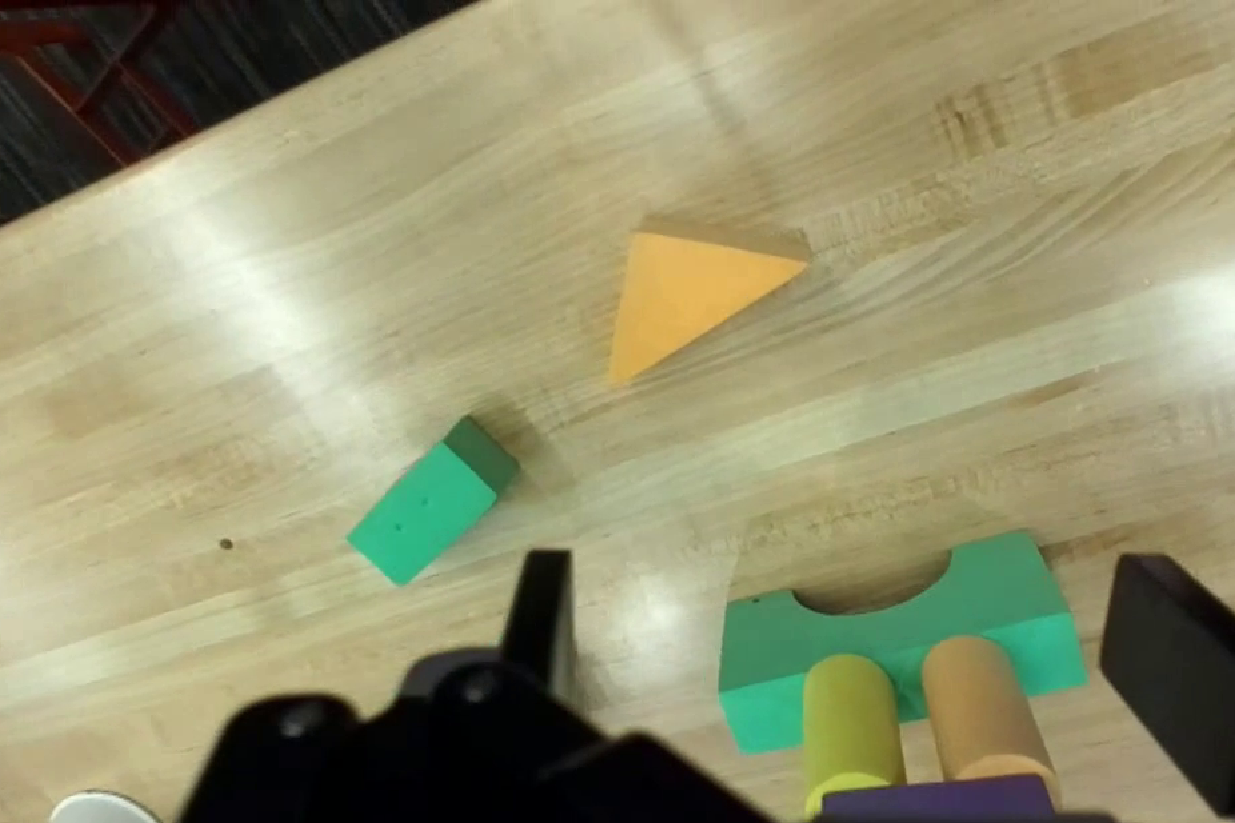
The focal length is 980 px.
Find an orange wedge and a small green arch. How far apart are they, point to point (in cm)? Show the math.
Orange wedge: at (683, 296), depth ≈ 40.2 cm
Small green arch: at (426, 512), depth ≈ 45.8 cm
Offset in the image plane ≈ 15.0 cm
Depth offset = 45.8 - 40.2 = 5.6 cm
Total distance = sqrt(offset in the image plane^2 + depth offset^2) = sqrt(15.0^2 + 5.6^2) = 16.0 cm
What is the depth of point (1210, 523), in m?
0.459
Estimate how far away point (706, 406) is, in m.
0.461
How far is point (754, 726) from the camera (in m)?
0.438
